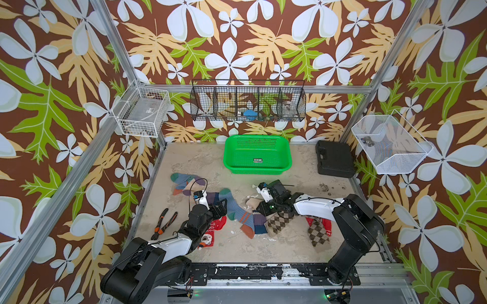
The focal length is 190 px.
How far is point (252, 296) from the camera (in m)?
0.72
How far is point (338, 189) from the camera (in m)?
1.03
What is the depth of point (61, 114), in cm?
55.5
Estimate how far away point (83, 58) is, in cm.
63.7
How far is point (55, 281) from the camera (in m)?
0.54
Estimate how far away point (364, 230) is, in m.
0.47
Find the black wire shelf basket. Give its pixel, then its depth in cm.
(238, 100), 99.0 cm
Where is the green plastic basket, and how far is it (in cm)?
(248, 154), 116.7 cm
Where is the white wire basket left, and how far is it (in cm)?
(140, 112), 86.2 cm
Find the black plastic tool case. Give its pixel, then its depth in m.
(335, 158), 1.096 m
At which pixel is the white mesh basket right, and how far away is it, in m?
(392, 145), 0.832 m
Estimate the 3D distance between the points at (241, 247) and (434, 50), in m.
1.04
